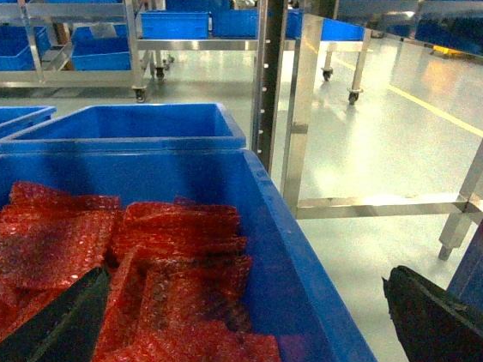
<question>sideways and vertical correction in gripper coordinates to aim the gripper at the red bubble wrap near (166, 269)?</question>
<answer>Left: 6.3 cm; down: 18.1 cm.</answer>
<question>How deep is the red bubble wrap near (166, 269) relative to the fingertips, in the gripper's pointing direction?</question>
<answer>20.2 cm.</answer>
